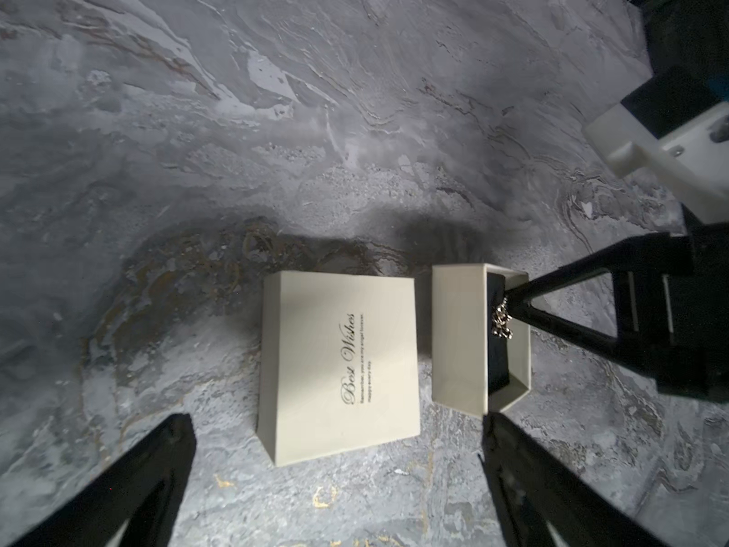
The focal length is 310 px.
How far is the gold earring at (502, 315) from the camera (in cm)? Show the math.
Physical size ≈ 2.4 cm
Edge pixels: (502, 301), (502, 337)
Size in pixels = 337 - 301 = 36 px
Depth = focal length × physical size / size in pixels = 310 × 2.4 / 36 = 20.7 cm
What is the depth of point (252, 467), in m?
0.157
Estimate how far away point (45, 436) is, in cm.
12.6
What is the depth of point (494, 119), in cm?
29.4
